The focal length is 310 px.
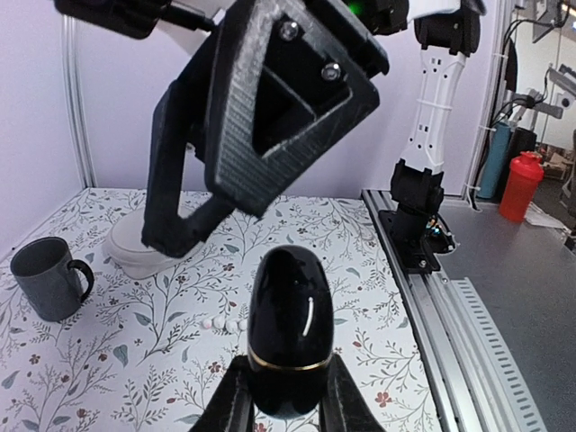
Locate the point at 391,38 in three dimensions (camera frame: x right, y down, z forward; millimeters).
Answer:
(229, -376, 565)

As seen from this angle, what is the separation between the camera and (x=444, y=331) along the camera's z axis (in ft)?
1.139

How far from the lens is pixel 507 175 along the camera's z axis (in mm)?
677

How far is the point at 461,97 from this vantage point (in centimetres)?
60.0

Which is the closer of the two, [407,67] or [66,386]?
[66,386]

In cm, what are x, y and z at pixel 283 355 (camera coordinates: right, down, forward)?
(-0.1, 3.3, 6.6)

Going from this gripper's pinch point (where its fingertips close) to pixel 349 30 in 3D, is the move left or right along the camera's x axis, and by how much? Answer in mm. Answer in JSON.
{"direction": "right", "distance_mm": 25}

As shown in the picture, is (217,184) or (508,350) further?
(508,350)

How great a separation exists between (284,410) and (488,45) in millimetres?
791

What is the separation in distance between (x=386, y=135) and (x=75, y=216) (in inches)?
28.68

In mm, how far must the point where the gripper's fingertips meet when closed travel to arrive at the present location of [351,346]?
276

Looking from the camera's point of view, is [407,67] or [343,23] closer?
[343,23]

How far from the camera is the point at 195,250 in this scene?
492 millimetres

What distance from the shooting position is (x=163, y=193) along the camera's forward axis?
10.3 cm

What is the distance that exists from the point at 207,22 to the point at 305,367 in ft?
0.464

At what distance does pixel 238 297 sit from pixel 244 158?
1.183 feet

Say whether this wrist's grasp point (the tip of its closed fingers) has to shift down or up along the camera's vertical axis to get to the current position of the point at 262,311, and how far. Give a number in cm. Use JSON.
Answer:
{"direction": "up", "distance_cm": 2.6}

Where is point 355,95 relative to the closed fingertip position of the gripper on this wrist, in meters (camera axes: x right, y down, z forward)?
(0.024, -0.093, 0.008)

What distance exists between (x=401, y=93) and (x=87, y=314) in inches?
28.55

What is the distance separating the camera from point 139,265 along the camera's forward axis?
16.87 inches

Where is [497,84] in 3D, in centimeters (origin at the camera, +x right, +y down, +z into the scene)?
(49.6, -29.9, 55.7)

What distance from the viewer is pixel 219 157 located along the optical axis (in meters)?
0.067

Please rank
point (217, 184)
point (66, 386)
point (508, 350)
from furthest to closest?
1. point (508, 350)
2. point (66, 386)
3. point (217, 184)

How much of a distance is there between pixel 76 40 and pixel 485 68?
3.256ft

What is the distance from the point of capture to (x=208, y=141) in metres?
0.071

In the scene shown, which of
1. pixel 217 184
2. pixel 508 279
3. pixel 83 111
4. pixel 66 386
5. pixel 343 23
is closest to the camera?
pixel 217 184

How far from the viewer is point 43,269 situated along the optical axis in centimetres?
33.8
